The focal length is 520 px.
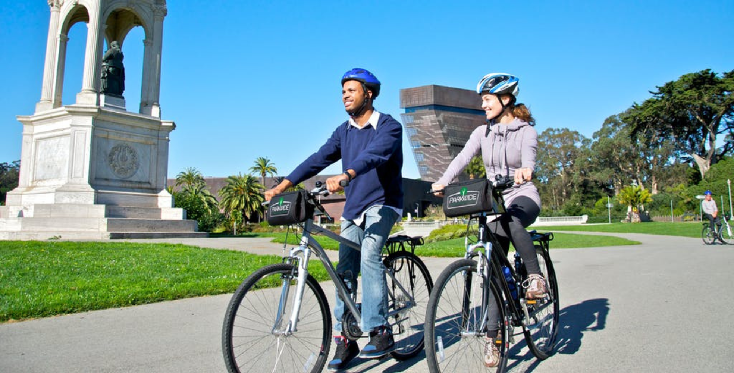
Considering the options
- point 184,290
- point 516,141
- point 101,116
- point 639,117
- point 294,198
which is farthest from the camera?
point 639,117

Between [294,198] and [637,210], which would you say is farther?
[637,210]

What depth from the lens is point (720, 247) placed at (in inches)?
603

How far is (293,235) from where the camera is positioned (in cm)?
2191

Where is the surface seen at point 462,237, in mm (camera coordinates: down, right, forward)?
(2386, 4483, 24172)

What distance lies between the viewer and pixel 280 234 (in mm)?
30578

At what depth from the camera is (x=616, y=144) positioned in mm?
75250

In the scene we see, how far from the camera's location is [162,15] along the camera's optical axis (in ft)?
73.6

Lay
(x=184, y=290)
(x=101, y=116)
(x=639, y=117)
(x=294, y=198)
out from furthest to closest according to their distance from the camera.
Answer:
(x=639, y=117) > (x=101, y=116) > (x=184, y=290) > (x=294, y=198)

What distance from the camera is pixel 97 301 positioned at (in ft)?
17.4

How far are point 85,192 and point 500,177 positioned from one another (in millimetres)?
18199

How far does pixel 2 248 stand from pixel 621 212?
238 feet

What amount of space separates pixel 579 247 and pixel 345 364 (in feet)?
48.7

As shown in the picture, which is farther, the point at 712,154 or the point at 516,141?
the point at 712,154

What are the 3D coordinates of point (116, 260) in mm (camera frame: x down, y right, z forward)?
(1364, -4590, 9453)

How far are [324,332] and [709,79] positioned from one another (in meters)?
66.3

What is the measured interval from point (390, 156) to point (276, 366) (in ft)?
4.81

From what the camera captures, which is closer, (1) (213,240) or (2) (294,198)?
(2) (294,198)

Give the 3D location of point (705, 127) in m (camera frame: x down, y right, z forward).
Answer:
(-6.81, 38.78, 59.03)

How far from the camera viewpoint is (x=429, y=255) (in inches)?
496

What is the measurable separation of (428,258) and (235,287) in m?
6.20

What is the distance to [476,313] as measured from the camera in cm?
311

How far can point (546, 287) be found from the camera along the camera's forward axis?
3525mm
